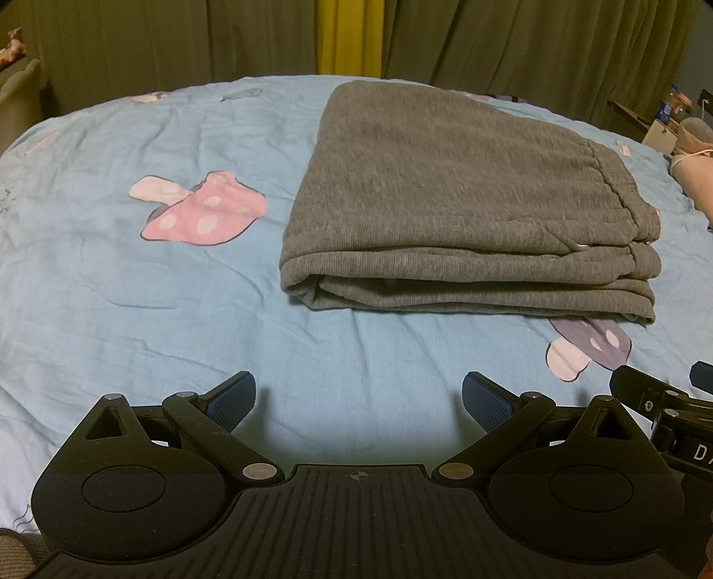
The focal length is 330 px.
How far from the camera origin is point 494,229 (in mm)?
199

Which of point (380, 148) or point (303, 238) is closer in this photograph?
point (303, 238)

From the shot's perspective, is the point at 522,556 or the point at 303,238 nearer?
the point at 522,556

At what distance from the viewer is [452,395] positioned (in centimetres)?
19.3

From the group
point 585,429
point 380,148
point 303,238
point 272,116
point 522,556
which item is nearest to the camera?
point 522,556

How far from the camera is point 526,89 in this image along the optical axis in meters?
1.09

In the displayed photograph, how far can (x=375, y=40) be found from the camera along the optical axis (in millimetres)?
927

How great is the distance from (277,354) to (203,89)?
0.53m

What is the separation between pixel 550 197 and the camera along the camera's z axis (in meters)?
0.24

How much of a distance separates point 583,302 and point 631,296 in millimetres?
67

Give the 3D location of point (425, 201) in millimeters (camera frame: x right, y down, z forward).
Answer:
(51, -68, 230)

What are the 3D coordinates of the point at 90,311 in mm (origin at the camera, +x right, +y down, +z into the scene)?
(-204, 11, 199)

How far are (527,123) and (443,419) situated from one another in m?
0.32

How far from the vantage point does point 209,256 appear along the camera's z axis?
239 mm

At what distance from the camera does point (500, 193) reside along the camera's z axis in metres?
0.25

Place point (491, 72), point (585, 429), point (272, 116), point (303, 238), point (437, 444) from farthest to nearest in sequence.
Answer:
point (491, 72) → point (272, 116) → point (303, 238) → point (437, 444) → point (585, 429)

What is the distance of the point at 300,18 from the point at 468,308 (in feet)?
4.00

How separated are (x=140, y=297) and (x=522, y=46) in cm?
149.9

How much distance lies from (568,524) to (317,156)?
0.27 metres

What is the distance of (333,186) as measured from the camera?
9.32 inches

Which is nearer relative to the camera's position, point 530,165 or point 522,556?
point 522,556

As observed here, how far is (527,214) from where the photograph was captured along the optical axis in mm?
227

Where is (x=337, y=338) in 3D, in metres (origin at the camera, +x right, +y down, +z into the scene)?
(-0.011, 0.027, 0.212)
